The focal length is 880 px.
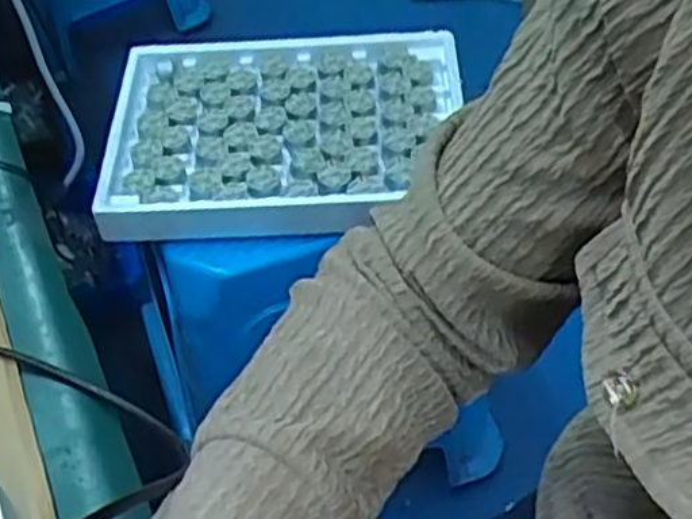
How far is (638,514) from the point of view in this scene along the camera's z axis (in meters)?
0.419

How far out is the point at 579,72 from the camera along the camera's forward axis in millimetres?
285

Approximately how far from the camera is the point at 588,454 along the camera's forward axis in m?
0.458

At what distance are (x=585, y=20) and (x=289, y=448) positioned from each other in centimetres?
17.4

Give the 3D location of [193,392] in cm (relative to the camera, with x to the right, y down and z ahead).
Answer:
(-15.4, 13.5, 88.7)

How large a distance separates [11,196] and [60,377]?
13.4 centimetres

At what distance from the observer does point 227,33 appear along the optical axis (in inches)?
75.83

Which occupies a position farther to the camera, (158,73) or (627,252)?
(158,73)

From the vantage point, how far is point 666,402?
10.95 inches

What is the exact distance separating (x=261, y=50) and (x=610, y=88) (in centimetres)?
69.0

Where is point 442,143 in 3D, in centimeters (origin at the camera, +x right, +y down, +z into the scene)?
(4.0, -4.8, 36.5)

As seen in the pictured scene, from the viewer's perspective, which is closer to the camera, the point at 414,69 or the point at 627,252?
the point at 627,252

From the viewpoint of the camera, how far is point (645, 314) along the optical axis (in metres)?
0.277

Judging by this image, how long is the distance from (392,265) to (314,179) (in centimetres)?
45.9

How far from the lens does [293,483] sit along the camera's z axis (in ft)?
1.017

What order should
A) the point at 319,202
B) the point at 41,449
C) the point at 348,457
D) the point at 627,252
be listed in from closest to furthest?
the point at 627,252
the point at 348,457
the point at 41,449
the point at 319,202

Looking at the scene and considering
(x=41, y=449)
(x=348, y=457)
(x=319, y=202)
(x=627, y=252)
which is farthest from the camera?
(x=319, y=202)

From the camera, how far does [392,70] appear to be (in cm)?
91.3

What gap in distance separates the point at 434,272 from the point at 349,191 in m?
0.466

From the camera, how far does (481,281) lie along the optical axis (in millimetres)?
339

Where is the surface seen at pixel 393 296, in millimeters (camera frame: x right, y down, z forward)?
(20, 16, 371)

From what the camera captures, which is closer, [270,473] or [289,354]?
[270,473]

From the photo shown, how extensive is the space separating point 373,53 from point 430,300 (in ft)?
2.028
